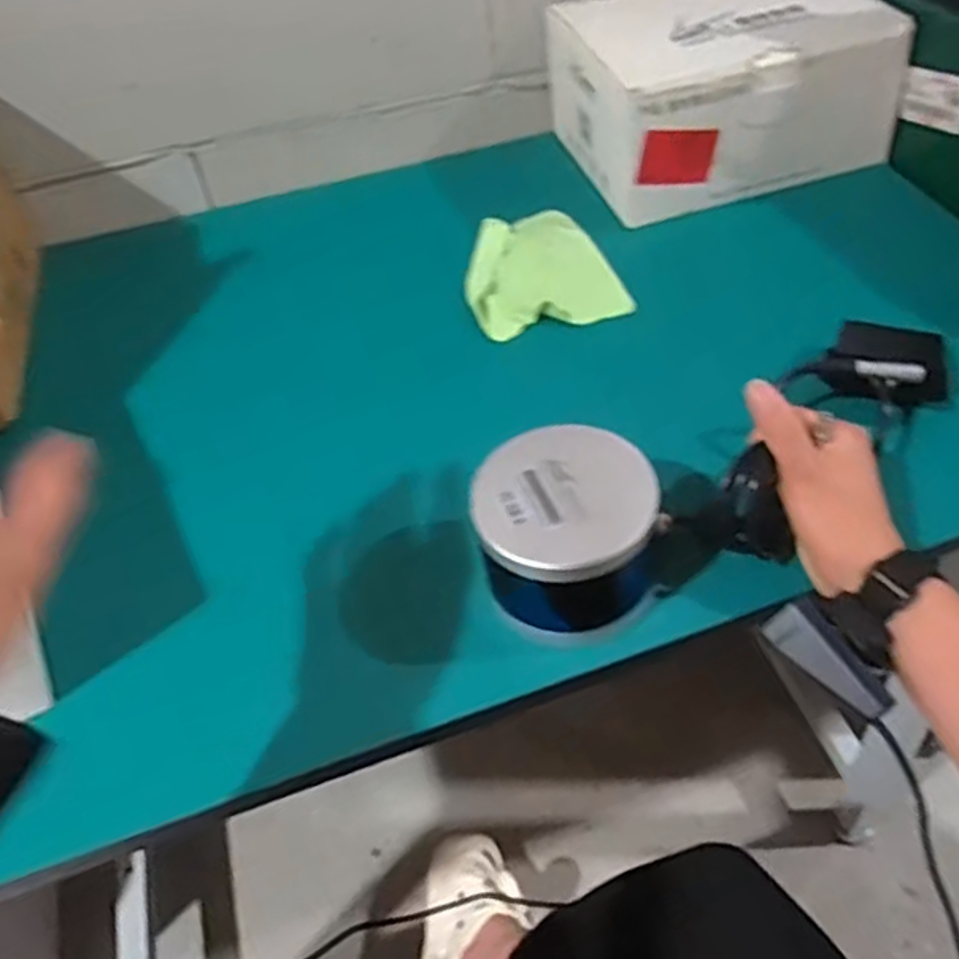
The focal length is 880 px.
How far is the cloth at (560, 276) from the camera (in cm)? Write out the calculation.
Opposite edges: (464, 296), (632, 296)
True size: about 14.3 cm
Size in pixels = 632 - 464 = 168 px
Distance = focal length * true size / size in pixels = 880 * 14.3 / 168 = 74.9 cm
